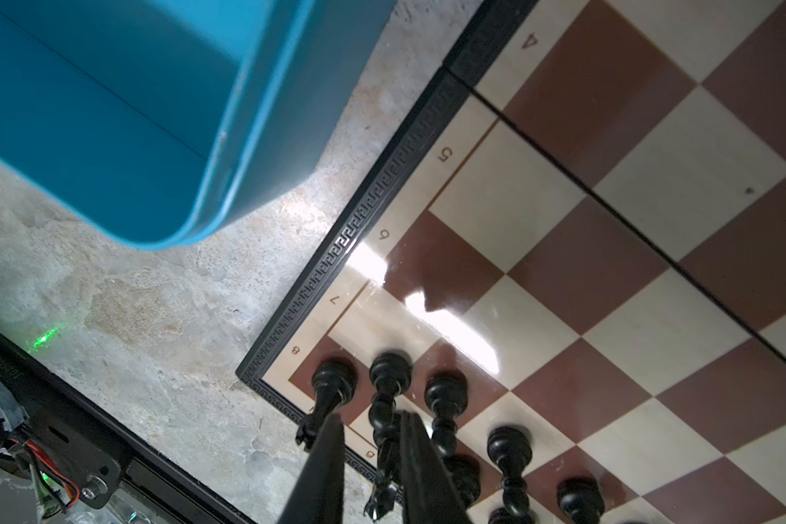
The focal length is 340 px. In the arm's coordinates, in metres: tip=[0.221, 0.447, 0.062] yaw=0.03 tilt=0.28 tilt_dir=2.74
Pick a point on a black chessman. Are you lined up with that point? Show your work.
Black chessman: at (389, 369)
Where the gripper would land: (391, 348)
Offset right in the image ≈ 0.000 m
Offset up in the image ≈ -0.007 m
Image right, in the arm's axes = (cos(yaw), sin(yaw)) = (cos(0.03), sin(0.03)) = (1.000, 0.030)
Image up, in the arm's axes = (-sin(yaw), cos(yaw)) = (-0.030, 1.000)
Move = offset right × image right + offset up × image up = 0.000 × (1.000, 0.030) + (-0.007) × (-0.030, 1.000) = (0.000, -0.007) m
Target = tip + move = (0.221, 0.447) + (0.000, -0.007) = (0.221, 0.440) m
Distance to move = √(0.000² + (-0.007)²) = 0.007 m
Lined up (within 0.02 m)? 0.007 < 0.02, so yes
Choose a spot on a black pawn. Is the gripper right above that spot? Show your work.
Black pawn: at (577, 497)
Where the gripper would land: (391, 348)
Offset right in the image ≈ 0.071 m
Offset up in the image ≈ -0.047 m
Image right, in the arm's axes = (cos(yaw), sin(yaw)) = (cos(0.03), sin(0.03)) = (1.000, 0.030)
Image up, in the arm's axes = (-sin(yaw), cos(yaw)) = (-0.030, 1.000)
Move = offset right × image right + offset up × image up = 0.071 × (1.000, 0.030) + (-0.047) × (-0.030, 1.000) = (0.072, -0.045) m
Target = tip + move = (0.221, 0.447) + (0.072, -0.045) = (0.293, 0.402) m
Distance to move = √(0.072² + (-0.045)²) = 0.085 m
Lined up (within 0.02 m)? 0.085 ≥ 0.02, so no
